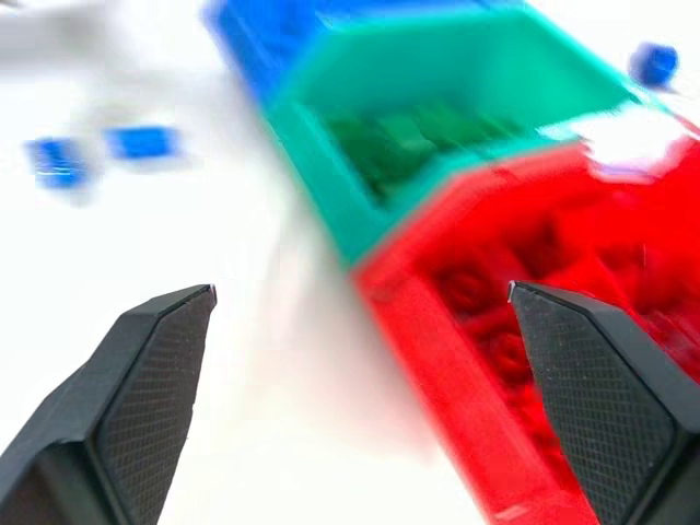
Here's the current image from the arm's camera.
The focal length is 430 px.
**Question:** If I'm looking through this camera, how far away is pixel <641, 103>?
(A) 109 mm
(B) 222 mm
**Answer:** (B) 222 mm

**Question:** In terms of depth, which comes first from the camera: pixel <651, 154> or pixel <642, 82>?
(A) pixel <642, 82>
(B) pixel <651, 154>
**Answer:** (B) pixel <651, 154>

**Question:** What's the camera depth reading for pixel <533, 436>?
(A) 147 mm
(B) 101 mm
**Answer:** (A) 147 mm

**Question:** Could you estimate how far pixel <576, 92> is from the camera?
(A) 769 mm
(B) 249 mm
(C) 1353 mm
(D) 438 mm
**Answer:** (B) 249 mm

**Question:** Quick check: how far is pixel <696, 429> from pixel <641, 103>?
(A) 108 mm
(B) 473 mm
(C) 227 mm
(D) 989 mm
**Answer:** (C) 227 mm

